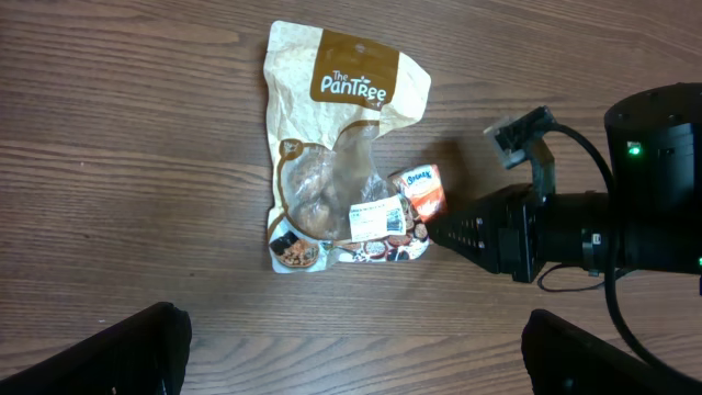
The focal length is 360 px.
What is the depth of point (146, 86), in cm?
31.1
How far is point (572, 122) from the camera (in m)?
0.427
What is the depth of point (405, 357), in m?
0.370
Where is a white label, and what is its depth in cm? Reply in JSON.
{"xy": [376, 217], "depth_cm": 30.6}
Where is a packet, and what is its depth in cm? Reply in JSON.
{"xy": [347, 86], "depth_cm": 28.9}
